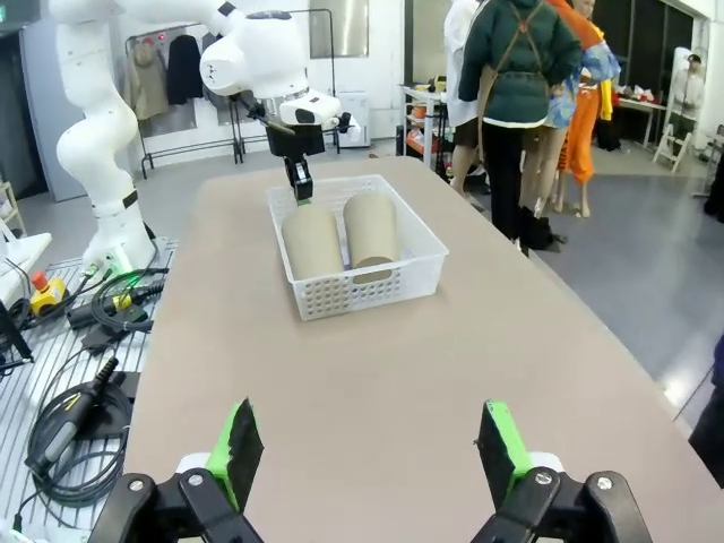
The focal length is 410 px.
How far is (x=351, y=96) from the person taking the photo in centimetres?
366.5

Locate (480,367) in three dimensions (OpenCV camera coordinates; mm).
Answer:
(136, 94, 461)

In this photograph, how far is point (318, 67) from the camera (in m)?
3.53

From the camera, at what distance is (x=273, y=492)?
1.108 feet

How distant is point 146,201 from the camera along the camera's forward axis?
10.029ft

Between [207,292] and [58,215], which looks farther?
[58,215]

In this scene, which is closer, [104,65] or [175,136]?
[104,65]

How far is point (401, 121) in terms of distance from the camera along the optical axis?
363.7 cm

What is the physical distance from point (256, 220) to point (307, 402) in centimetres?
46.5

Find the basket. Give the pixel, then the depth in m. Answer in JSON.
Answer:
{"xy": [373, 290], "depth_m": 0.531}

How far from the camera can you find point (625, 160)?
395.3 centimetres

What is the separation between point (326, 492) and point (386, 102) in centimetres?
412.7

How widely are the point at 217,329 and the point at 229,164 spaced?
11.650 ft

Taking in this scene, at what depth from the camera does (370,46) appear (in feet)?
11.59

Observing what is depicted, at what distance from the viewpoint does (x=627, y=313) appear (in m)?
1.82

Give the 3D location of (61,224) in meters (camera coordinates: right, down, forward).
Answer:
(-2.621, -0.538, 2.880)

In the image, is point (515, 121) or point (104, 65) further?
point (515, 121)

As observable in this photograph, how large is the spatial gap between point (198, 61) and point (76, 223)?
5.946ft
